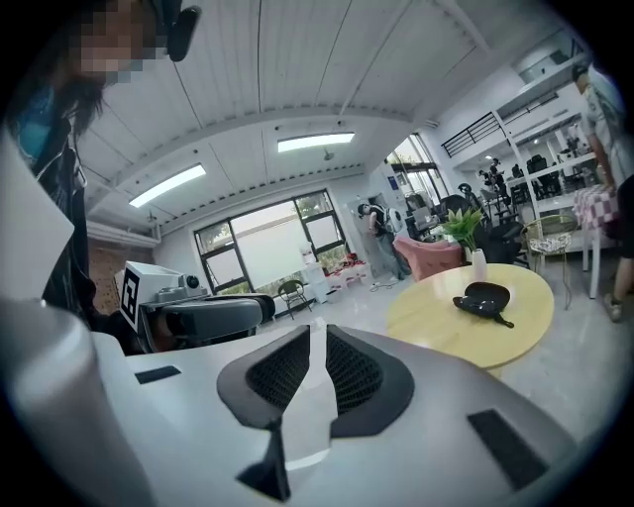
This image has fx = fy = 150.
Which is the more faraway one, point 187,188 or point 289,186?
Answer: point 289,186
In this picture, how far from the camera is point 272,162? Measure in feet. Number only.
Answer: 8.2
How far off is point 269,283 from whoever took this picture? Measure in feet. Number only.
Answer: 11.0
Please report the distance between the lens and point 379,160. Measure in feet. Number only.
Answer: 10.8
